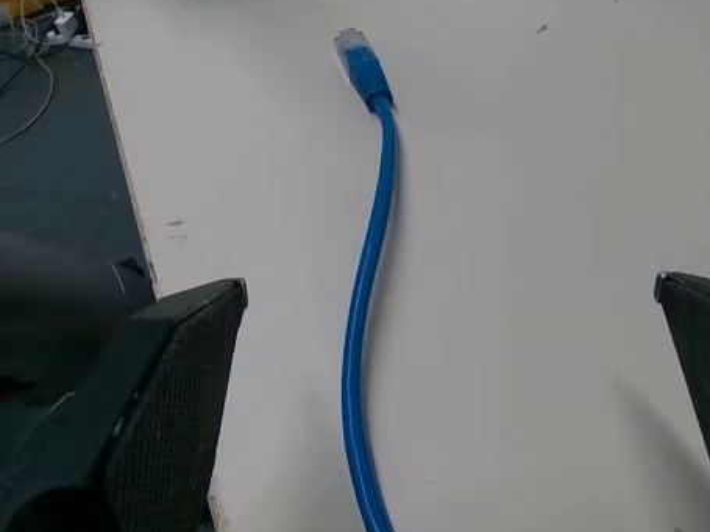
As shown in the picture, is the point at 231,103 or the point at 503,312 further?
the point at 231,103

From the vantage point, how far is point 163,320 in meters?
0.079

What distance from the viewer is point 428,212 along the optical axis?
18.2cm

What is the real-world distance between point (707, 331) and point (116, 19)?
0.263 m

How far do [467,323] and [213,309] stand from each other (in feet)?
0.279

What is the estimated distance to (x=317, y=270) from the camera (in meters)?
0.174

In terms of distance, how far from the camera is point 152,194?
7.92 inches

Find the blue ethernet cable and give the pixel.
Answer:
[358,320]

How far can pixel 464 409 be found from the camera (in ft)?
0.476

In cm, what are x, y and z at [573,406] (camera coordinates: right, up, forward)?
(5.1, -3.3, 14.2)

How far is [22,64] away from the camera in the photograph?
1.428m

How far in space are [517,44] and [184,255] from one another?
0.472 feet

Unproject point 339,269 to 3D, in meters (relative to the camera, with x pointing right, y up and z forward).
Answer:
(-0.004, -0.001, 0.173)

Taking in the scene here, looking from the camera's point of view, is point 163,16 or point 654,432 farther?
point 163,16

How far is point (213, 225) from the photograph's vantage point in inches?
7.47

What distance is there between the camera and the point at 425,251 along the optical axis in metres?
0.174

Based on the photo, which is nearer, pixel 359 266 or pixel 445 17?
pixel 359 266

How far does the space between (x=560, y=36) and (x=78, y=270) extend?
30.7 cm
